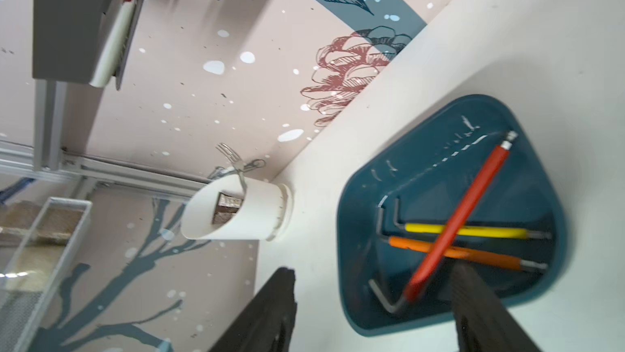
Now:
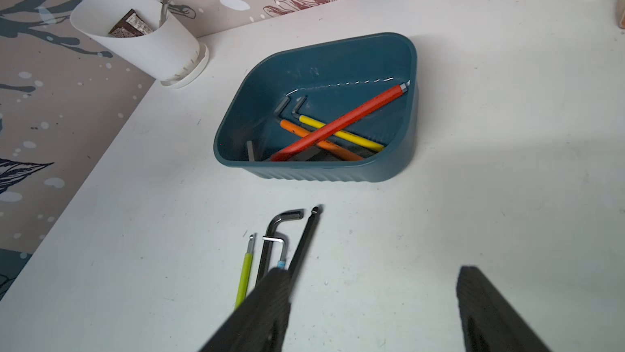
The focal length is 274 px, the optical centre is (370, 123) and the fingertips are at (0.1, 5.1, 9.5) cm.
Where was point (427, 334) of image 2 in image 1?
out of view
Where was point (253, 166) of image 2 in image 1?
[398, 331]
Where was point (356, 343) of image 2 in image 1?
out of view
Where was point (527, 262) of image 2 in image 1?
out of view
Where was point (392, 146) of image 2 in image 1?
[559, 238]
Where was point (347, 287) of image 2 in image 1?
out of view
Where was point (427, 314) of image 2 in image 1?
out of view
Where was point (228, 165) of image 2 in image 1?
[370, 335]
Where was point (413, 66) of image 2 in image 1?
[507, 113]
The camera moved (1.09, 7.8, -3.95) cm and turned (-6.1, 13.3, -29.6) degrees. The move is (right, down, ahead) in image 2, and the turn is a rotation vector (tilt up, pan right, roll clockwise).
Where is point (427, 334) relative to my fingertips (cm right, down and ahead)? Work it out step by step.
Same point in image 1: out of view, so can't triangulate
Depth ~ 21.5 cm
Right of the camera ~ 4.5 cm
Down from the camera ~ 15.4 cm
From the fingertips = (right, down, depth) - fingertips = (4.5, 15.4, 21.5) - (0.1, 5.1, 9.5) = (4.4, 10.3, 12.0) cm
Between the fingers? no
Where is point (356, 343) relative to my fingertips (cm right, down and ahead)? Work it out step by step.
Same point in image 1: out of view, so can't triangulate
Depth ~ 22.7 cm
Right of the camera ~ -1.2 cm
Down from the camera ~ 17.0 cm
From the fingertips = (right, down, depth) - fingertips = (-1.2, 17.0, 22.7) - (0.1, 5.1, 9.5) = (-1.3, 11.9, 13.2) cm
Between the fingers? no
